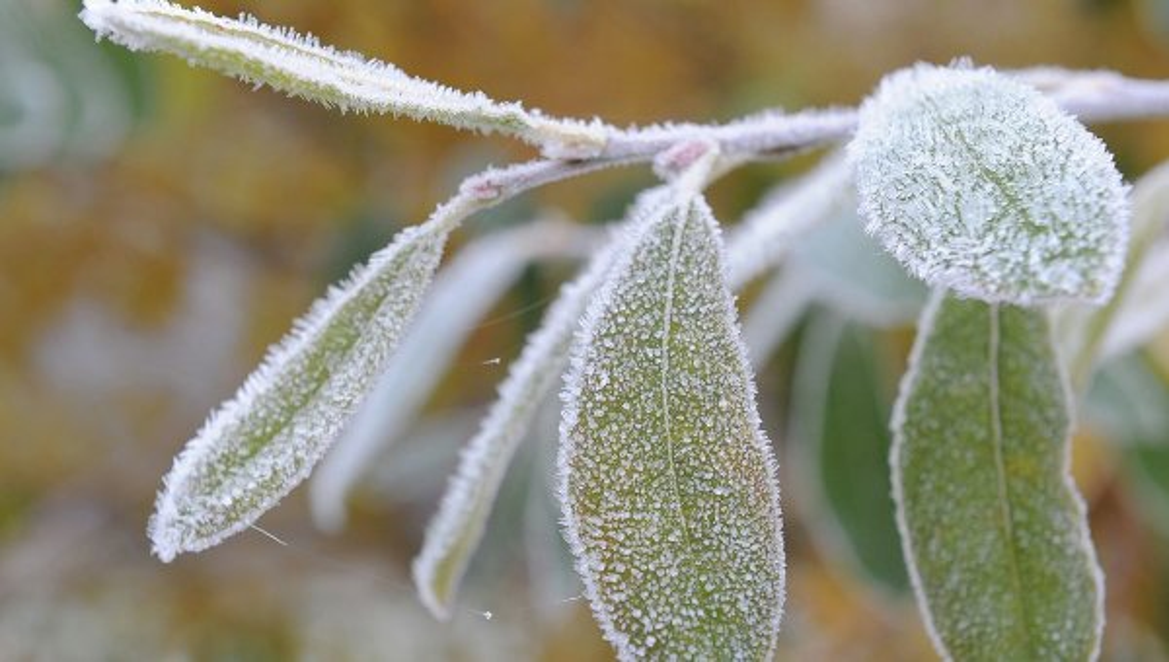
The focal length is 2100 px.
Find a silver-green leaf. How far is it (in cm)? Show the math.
Pixel: (299, 398)
Edges: (162, 557), (466, 203)
Apparent size = sqrt((466 - 162)**2 + (557 - 203)**2) = 467 px
True size ~ 4.8 cm
Depth = focal length * true size / apparent size = 2100 * 4.8 / 467 = 21.6 cm
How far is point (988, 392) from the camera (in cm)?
25.4
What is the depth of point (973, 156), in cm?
20.1
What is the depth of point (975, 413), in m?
0.253
